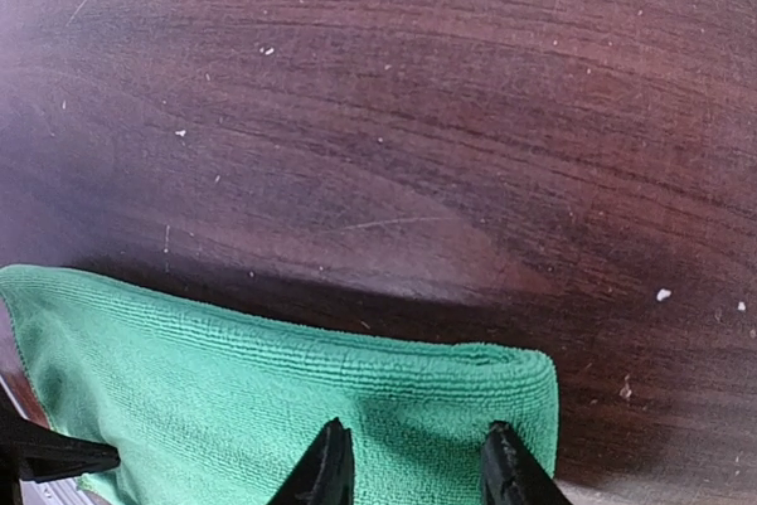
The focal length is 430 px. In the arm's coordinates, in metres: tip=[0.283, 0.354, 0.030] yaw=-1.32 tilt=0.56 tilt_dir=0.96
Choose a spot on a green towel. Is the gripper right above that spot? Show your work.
Green towel: pixel (210, 397)
Spot straight below the gripper: (419, 436)
Error right in the image ≈ -0.074 m
Error up in the image ≈ -0.006 m, ignoring height (the point only appears above the landing spot because of the viewpoint)
Image right, in the arm's axes = (cos(yaw), sin(yaw)) = (cos(-1.32), sin(-1.32)) = (0.248, -0.969)
Image up, in the arm's axes = (-sin(yaw), cos(yaw)) = (0.969, 0.248)
Move = error right × image right + error up × image up = -0.074 × (0.248, -0.969) + (-0.006) × (0.969, 0.248) = (-0.024, 0.070) m
Target = tip + move = (0.283, 0.354) + (-0.024, 0.070) = (0.259, 0.424) m
Length of the move = √((-0.024)² + 0.070²) = 0.074 m
Lined up (within 0.02 m)? 0.074 ≥ 0.02, so no
